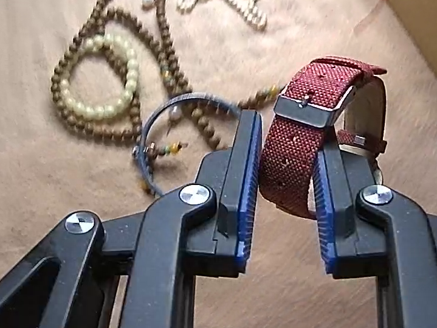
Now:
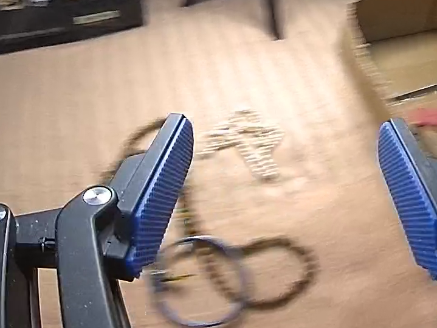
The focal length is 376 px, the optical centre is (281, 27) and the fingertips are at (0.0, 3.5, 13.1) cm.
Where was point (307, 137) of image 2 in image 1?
out of view
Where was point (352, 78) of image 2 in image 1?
out of view
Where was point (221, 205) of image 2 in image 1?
[212, 59]
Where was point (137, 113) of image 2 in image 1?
out of view
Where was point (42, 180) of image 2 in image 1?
out of view
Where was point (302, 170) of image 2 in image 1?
[297, 17]
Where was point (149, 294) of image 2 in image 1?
[137, 179]
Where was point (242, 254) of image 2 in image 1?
[241, 113]
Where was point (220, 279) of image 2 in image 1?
[216, 146]
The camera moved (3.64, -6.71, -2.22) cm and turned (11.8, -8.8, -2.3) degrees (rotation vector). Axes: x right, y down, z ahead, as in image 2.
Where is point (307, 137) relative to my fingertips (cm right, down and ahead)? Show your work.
Same point in image 1: out of view, so can't triangulate
Depth ≈ 32.0 cm
Right of the camera ≈ 2.3 cm
Down from the camera ≈ 9.7 cm
From the fingertips = (right, down, depth) - fingertips = (2.3, 9.7, 32.0) - (0.0, 3.5, 13.1) = (2.3, 6.2, 18.9) cm
Between the fingers? no
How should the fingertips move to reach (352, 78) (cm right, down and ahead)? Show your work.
Same point in image 1: out of view, so can't triangulate
Depth ≈ 36.3 cm
Right of the camera ≈ 7.0 cm
Down from the camera ≈ 5.0 cm
From the fingertips = (right, down, depth) - fingertips = (7.0, 5.0, 36.3) - (0.0, 3.5, 13.1) = (7.0, 1.5, 23.2) cm
Between the fingers? no
